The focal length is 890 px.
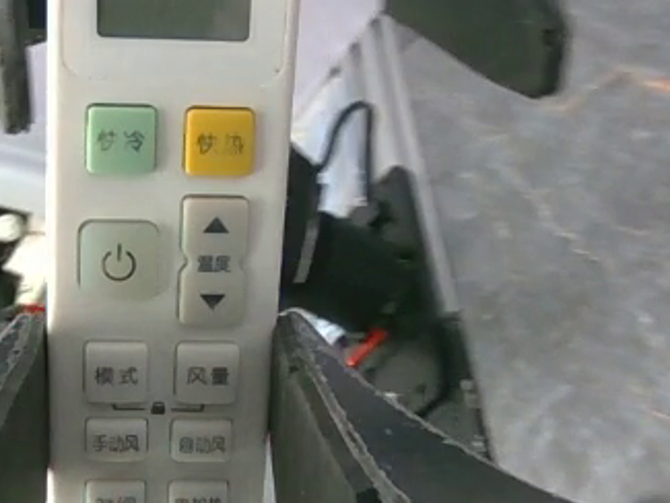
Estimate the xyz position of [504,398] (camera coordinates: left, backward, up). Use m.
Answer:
(-0.079, -0.458, -0.072)

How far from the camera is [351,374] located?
115 millimetres

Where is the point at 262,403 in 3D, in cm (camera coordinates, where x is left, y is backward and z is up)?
(1.1, -13.4, -2.3)

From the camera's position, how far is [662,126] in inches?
17.59

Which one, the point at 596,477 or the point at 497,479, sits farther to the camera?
the point at 596,477

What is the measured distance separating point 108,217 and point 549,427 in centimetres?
34.0

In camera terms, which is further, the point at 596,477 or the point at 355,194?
the point at 355,194

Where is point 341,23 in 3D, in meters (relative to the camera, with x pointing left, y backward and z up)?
(-0.003, -0.801, 0.203)

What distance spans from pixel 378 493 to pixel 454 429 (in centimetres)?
41.0

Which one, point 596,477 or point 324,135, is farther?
point 324,135

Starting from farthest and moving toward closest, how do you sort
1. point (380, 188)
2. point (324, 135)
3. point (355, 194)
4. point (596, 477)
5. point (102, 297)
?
1. point (324, 135)
2. point (355, 194)
3. point (380, 188)
4. point (596, 477)
5. point (102, 297)

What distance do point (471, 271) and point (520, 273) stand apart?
43 mm

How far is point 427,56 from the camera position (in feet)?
2.236

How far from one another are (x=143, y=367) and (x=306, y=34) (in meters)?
0.710

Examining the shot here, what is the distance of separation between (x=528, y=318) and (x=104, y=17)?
38.0 centimetres

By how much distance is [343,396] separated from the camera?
0.349 feet

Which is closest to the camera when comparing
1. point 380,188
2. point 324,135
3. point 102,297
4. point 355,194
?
point 102,297

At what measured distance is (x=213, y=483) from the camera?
0.136 meters

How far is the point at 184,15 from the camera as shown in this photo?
4.64 inches

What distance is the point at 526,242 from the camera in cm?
49.5

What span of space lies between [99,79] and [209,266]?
31mm

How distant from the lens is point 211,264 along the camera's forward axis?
0.417 ft

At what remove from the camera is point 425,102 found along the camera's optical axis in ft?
2.137
